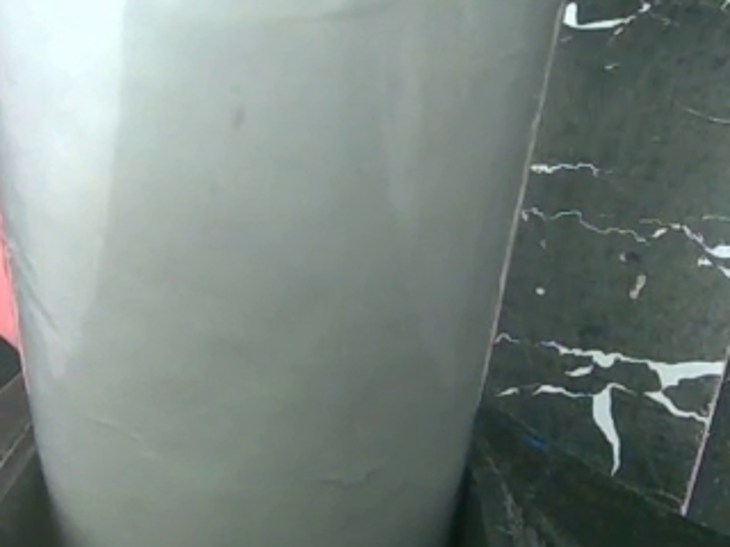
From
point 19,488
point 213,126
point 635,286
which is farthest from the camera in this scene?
point 635,286

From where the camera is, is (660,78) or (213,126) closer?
(213,126)

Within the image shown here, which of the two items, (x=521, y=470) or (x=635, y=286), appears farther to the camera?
(x=635, y=286)

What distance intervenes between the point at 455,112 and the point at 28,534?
5.6 cm

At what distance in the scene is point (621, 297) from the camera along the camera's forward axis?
0.933 ft

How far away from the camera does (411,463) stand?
0.291 ft

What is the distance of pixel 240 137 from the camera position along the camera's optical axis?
6.7cm

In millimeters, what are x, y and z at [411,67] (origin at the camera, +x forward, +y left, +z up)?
(68, -3, 14)

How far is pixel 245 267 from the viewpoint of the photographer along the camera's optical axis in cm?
7.2

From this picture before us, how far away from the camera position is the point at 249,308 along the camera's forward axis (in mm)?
74

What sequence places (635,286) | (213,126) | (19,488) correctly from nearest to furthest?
1. (213,126)
2. (19,488)
3. (635,286)

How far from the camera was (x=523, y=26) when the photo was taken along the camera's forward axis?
0.238 ft

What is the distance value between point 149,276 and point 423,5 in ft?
0.09

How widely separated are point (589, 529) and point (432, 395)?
0.64 inches

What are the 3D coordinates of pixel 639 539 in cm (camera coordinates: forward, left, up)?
(7.8, -2.1, -2.0)

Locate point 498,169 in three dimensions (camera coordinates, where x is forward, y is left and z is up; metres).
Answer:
(0.079, -0.010, 0.008)

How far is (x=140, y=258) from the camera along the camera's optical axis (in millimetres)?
73

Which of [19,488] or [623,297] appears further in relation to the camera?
[623,297]

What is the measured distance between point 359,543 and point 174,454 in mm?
20

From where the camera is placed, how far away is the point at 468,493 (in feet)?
0.32

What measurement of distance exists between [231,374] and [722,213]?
23.4cm

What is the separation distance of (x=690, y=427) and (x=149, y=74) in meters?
0.24

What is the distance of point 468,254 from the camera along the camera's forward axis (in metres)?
0.08
